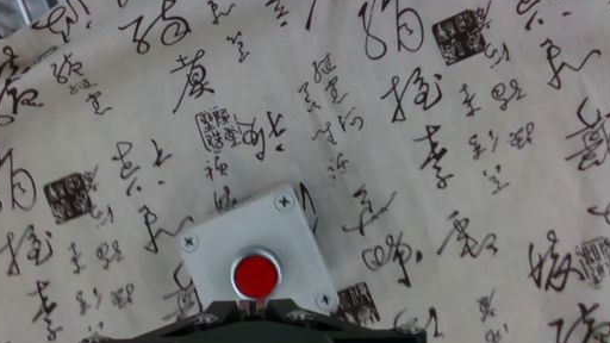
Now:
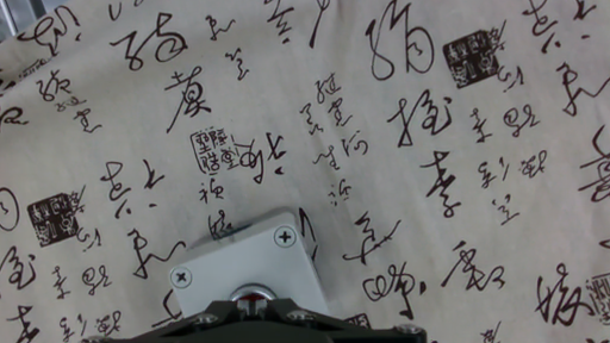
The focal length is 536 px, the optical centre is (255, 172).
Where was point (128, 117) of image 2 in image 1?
[136, 99]
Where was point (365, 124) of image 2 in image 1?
[360, 101]
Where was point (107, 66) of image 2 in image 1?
[116, 49]
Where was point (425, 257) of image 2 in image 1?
[421, 227]
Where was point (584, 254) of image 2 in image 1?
[573, 220]
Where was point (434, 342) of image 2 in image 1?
[431, 308]
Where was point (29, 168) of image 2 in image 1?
[44, 150]
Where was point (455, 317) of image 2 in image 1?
[450, 283]
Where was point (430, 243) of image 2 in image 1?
[425, 213]
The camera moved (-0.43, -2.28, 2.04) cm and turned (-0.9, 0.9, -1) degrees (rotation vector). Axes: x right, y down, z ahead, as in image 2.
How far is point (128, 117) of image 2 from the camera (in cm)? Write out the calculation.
In image 1: (136, 99)
Lens distortion: small
Corrected for the turn = (136, 99) rotated by (0.9, -0.9, 1) degrees = (128, 88)
Disparity in y = 88 - 117 = -29 px
Pixels from centre = 88 - 172 = -84 px
Depth = (focal length * move down - pixels from centre * move ahead) / disparity = (536 * (-2.28) - (-84) * 2.04) / (-29) = (-1222.08 - (-171.36)) / (-29) = -1050.72 / (-29) = 36.2 cm
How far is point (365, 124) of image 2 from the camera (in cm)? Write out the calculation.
In image 1: (360, 101)
Lens distortion: small
Corrected for the turn = (360, 101) rotated by (0.9, -0.9, 1) degrees = (353, 94)
Disparity in y = 94 - 124 = -30 px
Pixels from centre = 94 - 172 = -78 px
Depth = (focal length * move down - pixels from centre * move ahead) / disparity = (536 * (-2.28) - (-78) * 2.04) / (-30) = (-1222.08 - (-159.12)) / (-30) = -1062.96 / (-30) = 35.4 cm
